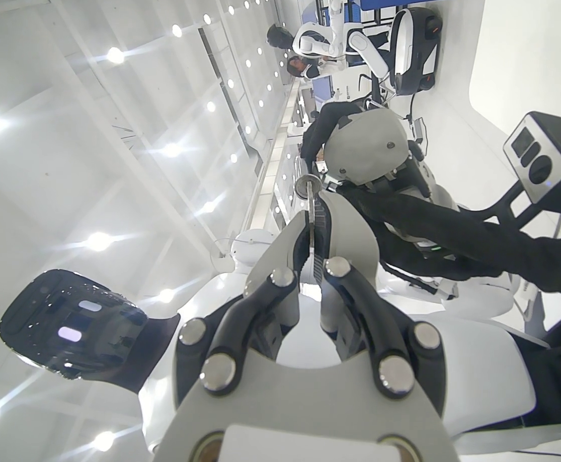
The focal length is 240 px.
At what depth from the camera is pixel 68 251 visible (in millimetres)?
2911

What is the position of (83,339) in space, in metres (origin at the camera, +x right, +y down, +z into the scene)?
(-0.334, 0.185, 0.431)

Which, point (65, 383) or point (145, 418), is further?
point (65, 383)

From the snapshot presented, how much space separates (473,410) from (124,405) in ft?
13.409

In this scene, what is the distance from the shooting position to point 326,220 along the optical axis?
0.372ft

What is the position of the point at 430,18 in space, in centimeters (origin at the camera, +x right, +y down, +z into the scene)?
(97.2, -137.4, 130.0)

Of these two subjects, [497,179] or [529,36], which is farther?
[497,179]

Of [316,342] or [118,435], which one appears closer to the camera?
[316,342]

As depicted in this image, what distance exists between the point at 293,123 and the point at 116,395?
20.624 feet

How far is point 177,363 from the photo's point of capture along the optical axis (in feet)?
0.234

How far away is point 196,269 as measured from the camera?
441.8cm

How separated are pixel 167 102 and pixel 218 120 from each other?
117.3 cm

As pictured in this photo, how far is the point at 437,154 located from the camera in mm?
1664

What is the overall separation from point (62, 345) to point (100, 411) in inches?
143.28

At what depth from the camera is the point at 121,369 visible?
1.500ft

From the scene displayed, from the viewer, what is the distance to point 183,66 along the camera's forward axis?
416.7 centimetres

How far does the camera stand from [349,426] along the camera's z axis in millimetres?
52
